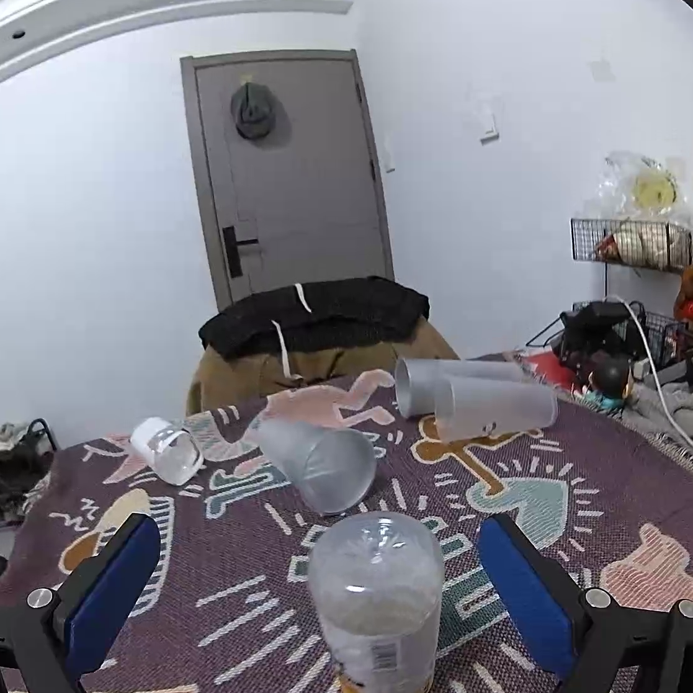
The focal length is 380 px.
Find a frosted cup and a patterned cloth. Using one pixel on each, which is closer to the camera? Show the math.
Frosted cup: at (329, 464), depth ≈ 35.2 cm
Patterned cloth: at (214, 679), depth ≈ 20.9 cm
Comparison: 20.9 < 35.2
Answer: patterned cloth
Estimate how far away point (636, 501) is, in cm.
27.2
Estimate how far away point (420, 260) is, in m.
1.555
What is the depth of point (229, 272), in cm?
162.0
